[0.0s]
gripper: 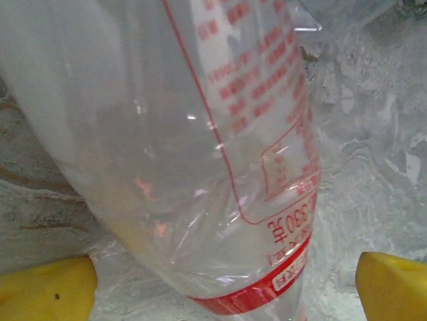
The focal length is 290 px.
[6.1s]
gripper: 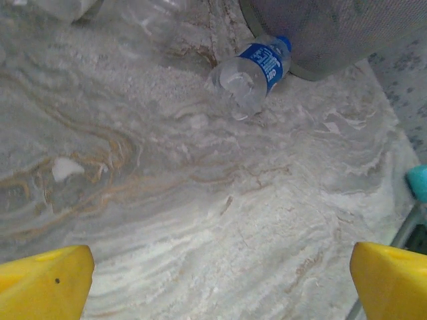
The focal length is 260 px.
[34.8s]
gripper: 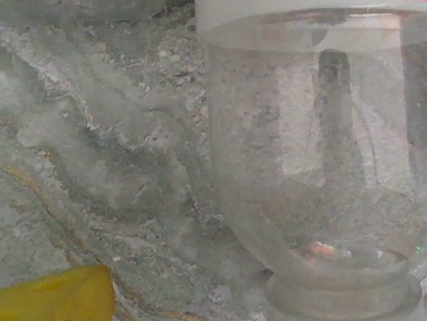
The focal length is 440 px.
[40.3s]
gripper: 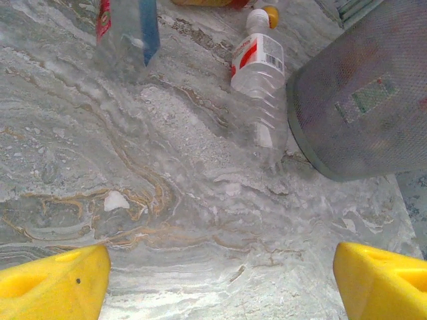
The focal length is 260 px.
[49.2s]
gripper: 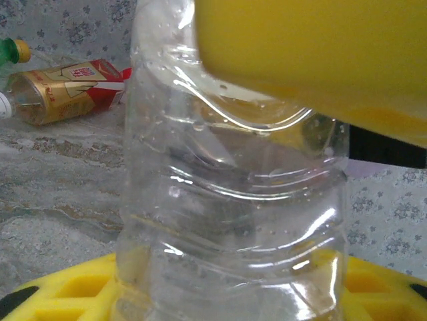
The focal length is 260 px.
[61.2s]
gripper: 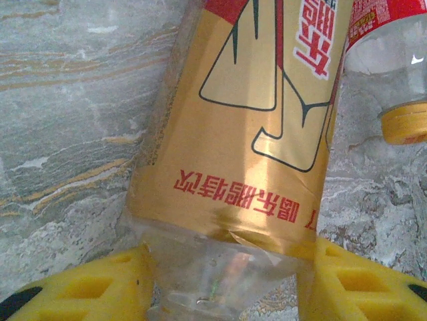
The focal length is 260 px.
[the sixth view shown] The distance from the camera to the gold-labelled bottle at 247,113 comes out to 0.08 meters.
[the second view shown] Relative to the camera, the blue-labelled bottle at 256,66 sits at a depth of 0.26 meters.
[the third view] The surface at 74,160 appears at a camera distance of 0.13 meters.
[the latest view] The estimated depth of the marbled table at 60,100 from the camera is 0.11 meters.
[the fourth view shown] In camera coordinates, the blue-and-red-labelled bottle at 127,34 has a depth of 0.23 meters.
